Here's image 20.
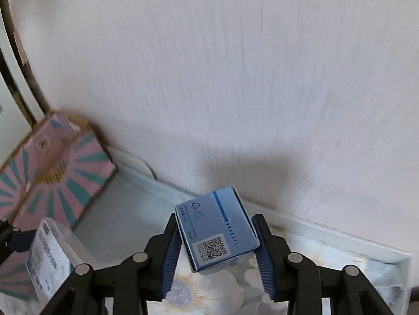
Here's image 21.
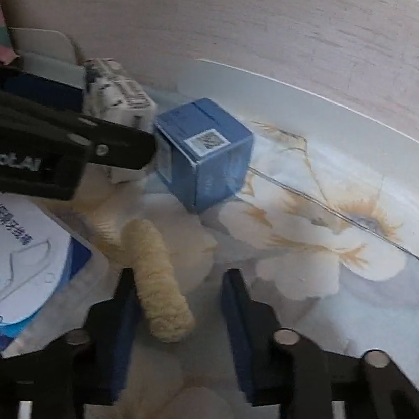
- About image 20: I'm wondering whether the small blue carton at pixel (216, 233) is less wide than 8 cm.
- yes
